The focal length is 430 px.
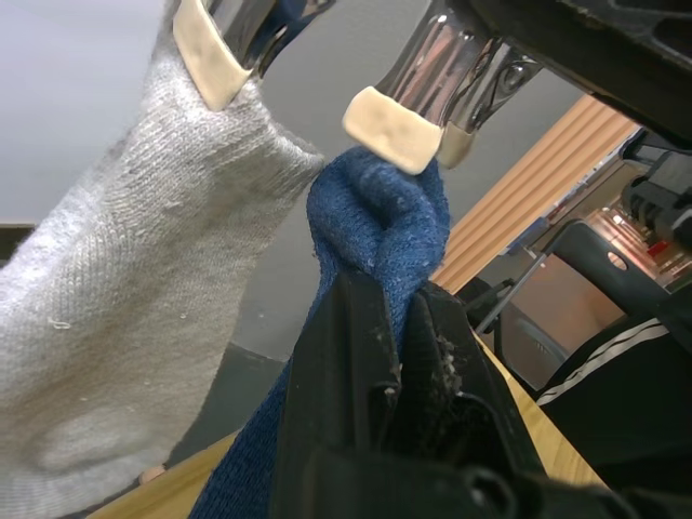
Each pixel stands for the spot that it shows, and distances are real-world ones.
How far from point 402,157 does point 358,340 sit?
1.89 inches

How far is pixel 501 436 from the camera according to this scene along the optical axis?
0.060m

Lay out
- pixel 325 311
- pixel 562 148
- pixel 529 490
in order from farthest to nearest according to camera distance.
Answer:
pixel 562 148 → pixel 325 311 → pixel 529 490

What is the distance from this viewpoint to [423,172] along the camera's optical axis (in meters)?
0.098

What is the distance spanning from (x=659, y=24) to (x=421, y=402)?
0.070m

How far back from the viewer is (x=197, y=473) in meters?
0.222

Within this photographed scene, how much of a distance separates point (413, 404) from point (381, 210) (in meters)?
0.045

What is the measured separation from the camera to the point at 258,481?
0.262ft

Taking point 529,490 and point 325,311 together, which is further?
point 325,311

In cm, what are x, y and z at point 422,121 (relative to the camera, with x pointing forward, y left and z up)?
(9.5, -1.7, 3.1)

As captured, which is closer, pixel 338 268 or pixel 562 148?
pixel 338 268

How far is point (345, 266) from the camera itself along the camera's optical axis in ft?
0.314

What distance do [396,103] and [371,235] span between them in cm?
3.0

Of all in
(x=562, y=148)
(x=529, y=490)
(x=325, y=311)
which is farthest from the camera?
(x=562, y=148)

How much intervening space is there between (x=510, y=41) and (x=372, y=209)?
4.4 cm

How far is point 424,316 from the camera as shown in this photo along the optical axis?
0.250ft

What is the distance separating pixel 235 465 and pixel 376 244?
5.4 centimetres

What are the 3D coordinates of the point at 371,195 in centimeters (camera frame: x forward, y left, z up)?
(9.8, -0.5, 1.5)

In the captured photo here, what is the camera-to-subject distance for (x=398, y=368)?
0.065 meters

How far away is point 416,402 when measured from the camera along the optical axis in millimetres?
68

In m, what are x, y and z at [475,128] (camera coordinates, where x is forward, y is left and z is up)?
(0.118, -0.035, 0.037)

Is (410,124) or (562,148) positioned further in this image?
(562,148)

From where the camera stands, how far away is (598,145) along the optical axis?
1.588 feet
